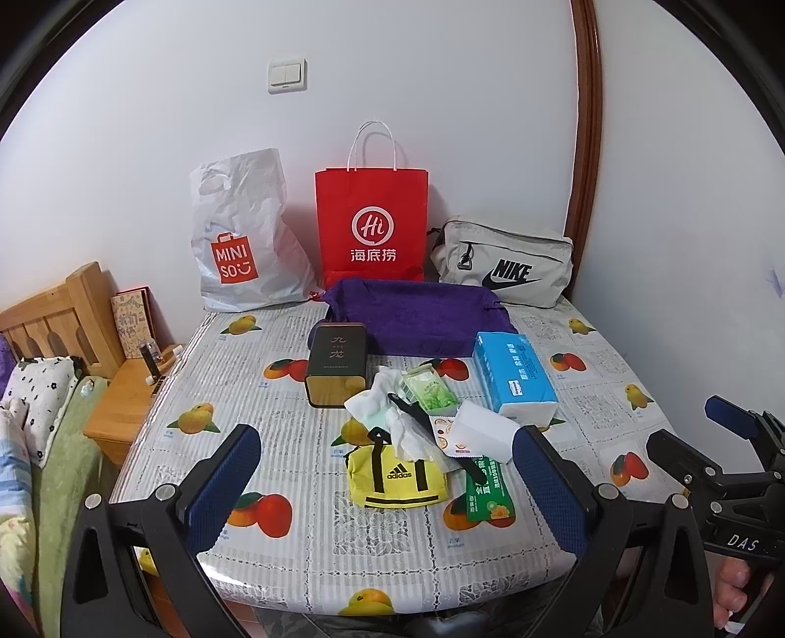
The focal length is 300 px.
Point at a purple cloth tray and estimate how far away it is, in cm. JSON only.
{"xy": [407, 317], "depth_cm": 58.7}
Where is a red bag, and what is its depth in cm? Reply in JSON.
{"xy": [372, 213], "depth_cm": 57.1}
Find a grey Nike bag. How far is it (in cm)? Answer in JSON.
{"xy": [527, 269], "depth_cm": 62.3}
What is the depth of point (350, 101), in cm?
52.4
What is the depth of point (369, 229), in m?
0.591
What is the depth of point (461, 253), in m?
0.647
